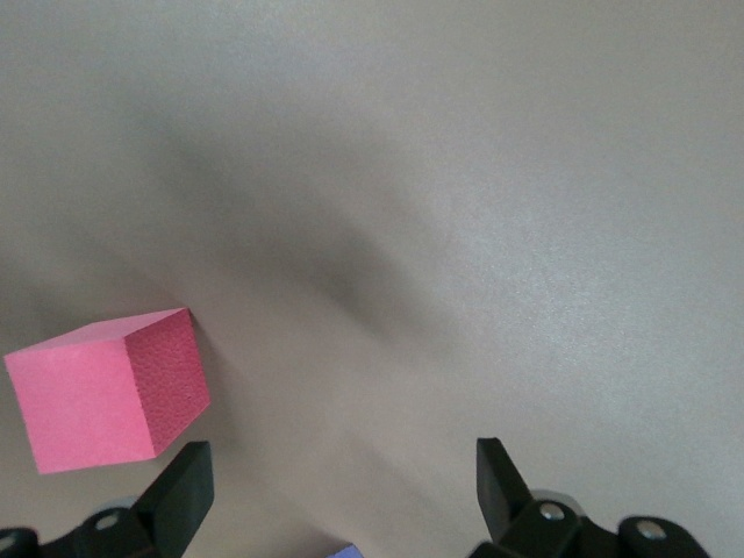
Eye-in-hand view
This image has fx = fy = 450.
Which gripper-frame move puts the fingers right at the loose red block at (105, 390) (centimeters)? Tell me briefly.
11.0 centimetres to the left, 0.6 centimetres up and 3.9 centimetres forward, relative to the hand.

